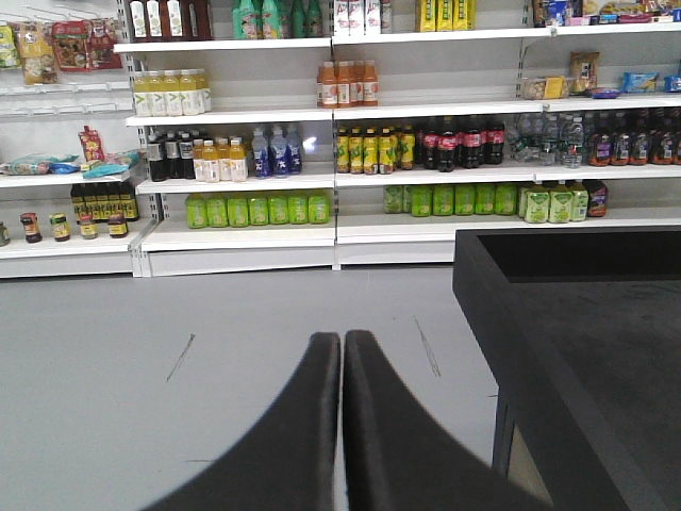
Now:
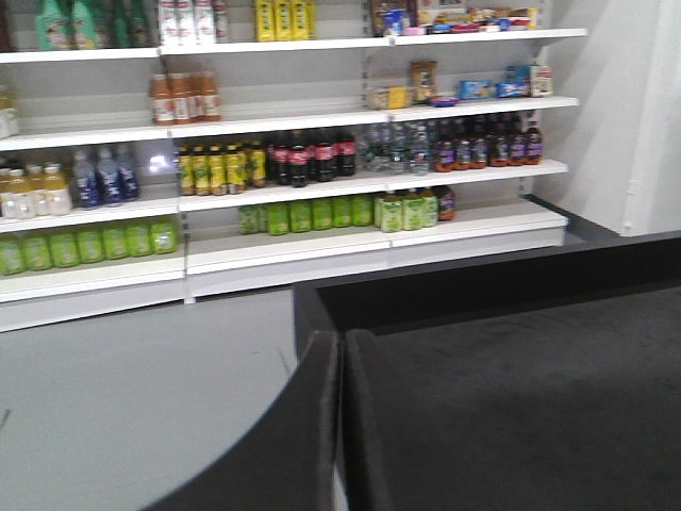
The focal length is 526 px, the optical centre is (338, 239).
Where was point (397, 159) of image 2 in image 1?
[548, 150]
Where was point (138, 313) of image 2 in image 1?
[294, 273]
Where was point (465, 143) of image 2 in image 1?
[625, 137]
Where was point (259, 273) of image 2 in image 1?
[400, 249]
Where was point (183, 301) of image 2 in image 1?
[331, 267]
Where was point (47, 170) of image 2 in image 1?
[232, 142]
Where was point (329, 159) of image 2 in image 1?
[477, 146]
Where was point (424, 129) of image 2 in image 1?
[580, 121]
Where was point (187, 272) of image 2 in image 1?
[337, 241]
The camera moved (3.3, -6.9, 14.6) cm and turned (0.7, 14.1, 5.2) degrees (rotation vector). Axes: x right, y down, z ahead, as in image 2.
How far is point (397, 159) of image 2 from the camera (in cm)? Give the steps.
Match in image 1: (548, 150)
Lens distortion: small
Corrected for the turn = (548, 150) rotated by (-0.7, -14.1, -5.2) degrees = (401, 150)
Disparity in y = 150 - 159 = -9 px, too small to triangulate
Depth ≈ 218.3 cm
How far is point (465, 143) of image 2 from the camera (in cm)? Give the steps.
Match in image 1: (625, 137)
Lens distortion: small
Corrected for the turn = (625, 137) rotated by (-0.7, -14.1, -5.2) degrees = (465, 135)
Disparity in y = 135 - 143 = -8 px, too small to triangulate
Depth ≈ 219.4 cm
